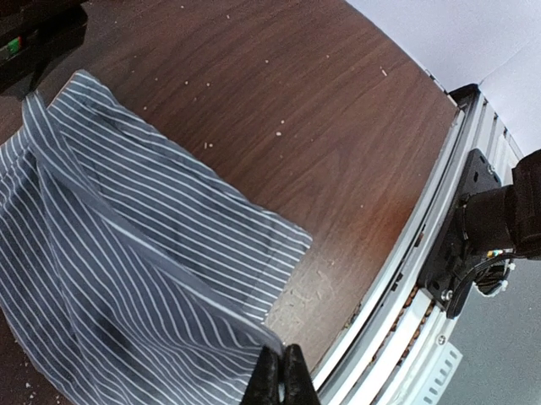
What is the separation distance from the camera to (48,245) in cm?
15.0

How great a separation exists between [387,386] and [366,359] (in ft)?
0.13

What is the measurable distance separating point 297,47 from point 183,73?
0.370ft

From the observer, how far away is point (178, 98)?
0.666 feet

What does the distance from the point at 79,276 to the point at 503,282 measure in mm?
425

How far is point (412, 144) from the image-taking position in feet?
0.87

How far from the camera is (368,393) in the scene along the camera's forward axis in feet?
0.67

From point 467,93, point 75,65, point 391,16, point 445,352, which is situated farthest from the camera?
point 467,93

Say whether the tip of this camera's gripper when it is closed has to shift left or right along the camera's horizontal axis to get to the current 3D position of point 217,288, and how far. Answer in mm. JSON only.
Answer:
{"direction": "left", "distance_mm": 42}

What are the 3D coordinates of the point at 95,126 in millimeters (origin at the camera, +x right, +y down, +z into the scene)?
(-138, -64, 178)

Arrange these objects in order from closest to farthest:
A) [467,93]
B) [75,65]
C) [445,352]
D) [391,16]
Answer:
[75,65]
[445,352]
[391,16]
[467,93]

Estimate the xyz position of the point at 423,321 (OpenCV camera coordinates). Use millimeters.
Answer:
(138, 106, 234)

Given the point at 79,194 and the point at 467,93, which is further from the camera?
the point at 467,93

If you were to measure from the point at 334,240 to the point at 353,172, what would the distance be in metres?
0.06

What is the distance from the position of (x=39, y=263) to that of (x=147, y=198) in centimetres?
9.4

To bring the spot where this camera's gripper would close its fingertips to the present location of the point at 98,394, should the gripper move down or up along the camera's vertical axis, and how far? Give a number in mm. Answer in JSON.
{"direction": "down", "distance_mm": 74}

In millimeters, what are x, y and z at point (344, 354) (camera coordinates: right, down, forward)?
(55, 120, 213)

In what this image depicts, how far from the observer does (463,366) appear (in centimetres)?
23.7

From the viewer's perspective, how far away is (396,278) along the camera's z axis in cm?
23.9

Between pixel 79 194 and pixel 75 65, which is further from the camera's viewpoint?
pixel 75 65

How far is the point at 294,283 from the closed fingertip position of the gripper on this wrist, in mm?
112

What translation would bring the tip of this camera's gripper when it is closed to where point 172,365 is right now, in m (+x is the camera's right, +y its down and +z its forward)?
(-0.070, 0.049, 0.064)

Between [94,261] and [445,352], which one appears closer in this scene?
[94,261]

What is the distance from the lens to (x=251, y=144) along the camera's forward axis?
214 millimetres

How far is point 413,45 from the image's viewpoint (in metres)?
0.33

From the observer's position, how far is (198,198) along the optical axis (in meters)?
0.19

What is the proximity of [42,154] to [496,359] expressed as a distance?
0.51m
